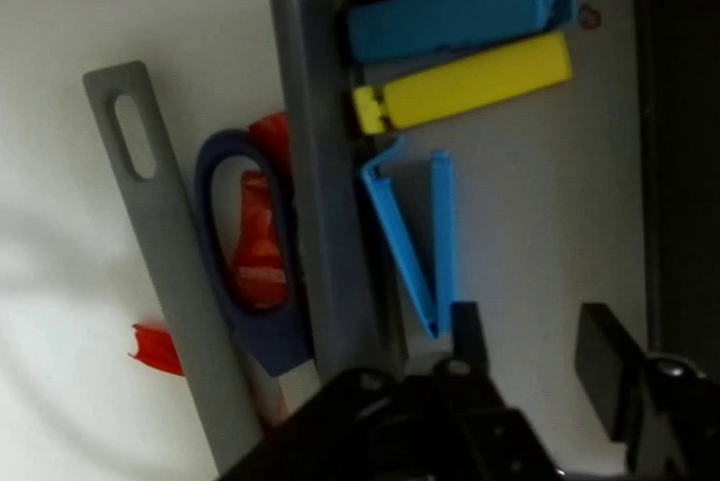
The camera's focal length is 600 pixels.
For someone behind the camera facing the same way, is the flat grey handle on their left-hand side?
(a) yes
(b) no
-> a
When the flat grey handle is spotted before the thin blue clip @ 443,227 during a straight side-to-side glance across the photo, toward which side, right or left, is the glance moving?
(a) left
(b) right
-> b
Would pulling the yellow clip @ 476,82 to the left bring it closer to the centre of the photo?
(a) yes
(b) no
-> a
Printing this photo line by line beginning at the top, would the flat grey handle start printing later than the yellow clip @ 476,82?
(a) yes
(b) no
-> a
